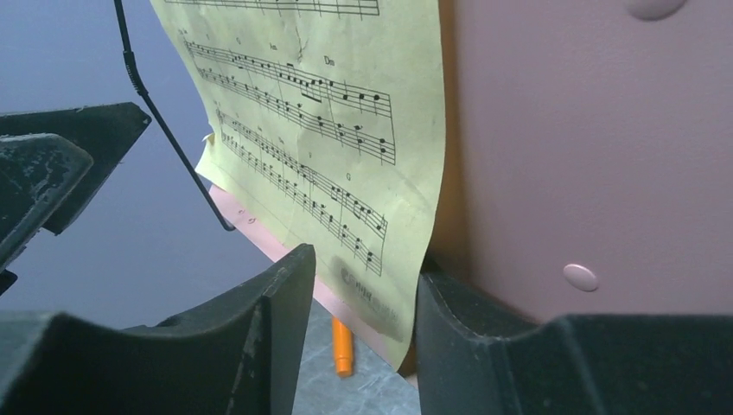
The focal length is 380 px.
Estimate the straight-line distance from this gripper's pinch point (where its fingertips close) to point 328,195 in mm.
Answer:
26

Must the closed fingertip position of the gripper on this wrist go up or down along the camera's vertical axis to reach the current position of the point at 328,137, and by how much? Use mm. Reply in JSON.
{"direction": "up", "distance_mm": 43}

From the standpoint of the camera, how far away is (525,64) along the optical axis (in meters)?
0.069

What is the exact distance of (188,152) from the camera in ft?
1.791

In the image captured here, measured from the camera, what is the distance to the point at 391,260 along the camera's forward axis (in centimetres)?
12.3

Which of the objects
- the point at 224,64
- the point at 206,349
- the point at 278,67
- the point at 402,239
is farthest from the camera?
the point at 224,64

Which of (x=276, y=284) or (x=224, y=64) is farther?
(x=224, y=64)

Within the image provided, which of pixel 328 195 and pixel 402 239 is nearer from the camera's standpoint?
pixel 402 239

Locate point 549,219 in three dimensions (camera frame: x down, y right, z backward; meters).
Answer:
(0.003, 0.040, -0.085)

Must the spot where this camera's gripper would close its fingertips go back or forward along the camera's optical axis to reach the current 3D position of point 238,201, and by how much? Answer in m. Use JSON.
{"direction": "forward", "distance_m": 0.080}

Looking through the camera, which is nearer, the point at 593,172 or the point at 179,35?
the point at 593,172

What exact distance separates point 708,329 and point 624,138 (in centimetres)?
4.0

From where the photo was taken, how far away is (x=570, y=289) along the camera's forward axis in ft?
0.305

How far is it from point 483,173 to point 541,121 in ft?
0.072

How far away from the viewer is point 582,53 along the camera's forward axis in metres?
0.061

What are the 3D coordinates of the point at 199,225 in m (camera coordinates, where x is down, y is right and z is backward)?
(0.031, -0.275, -0.590)

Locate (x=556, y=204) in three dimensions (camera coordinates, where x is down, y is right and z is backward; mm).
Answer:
(0, 40, -81)

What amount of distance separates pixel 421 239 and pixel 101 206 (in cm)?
52.2

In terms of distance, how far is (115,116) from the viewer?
0.177 m

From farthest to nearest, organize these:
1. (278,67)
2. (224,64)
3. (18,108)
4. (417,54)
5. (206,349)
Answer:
(18,108) → (224,64) → (278,67) → (417,54) → (206,349)

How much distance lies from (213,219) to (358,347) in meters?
0.324

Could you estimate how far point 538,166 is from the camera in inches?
3.11

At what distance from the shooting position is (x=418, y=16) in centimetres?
8.0

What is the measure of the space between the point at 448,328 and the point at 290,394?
0.223 feet

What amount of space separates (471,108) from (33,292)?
0.583m

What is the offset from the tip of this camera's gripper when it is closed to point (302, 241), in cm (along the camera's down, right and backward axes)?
(-0.1, -2.9, -3.6)

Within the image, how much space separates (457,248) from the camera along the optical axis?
0.116 metres
